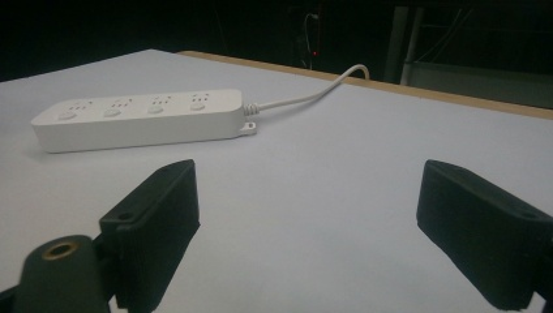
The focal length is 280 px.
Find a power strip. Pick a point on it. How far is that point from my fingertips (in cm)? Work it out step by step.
Where the fingertips would meet: pixel (298, 172), depth ~ 11.2 cm
Power strip: pixel (131, 120), depth ~ 27.4 cm
Forward = object depth - fingertip depth = 27.4 - 11.2 = 16.2 cm
Right of the fingertips ~ -15.0 cm
Down from the fingertips ~ -4.1 cm
Distance = sqrt(forward**2 + right**2 + down**2) = sqrt(16.2**2 + (-15.0)**2 + (-4.1)**2) = 22.5 cm
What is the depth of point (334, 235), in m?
0.19
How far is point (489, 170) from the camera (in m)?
0.24
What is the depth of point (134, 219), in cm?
6.2
